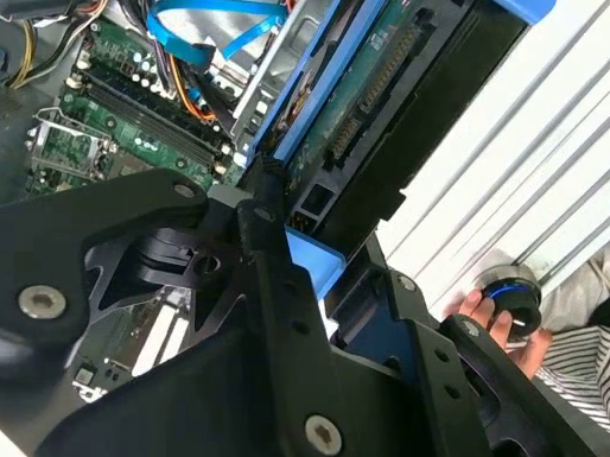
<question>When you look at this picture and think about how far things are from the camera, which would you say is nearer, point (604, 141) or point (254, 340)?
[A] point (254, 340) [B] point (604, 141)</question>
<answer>A</answer>
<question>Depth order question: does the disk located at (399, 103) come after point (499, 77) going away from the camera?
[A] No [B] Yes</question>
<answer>A</answer>
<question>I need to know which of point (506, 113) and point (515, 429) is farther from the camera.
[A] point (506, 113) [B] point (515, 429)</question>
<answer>A</answer>
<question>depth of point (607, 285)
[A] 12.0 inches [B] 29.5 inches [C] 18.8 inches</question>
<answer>B</answer>
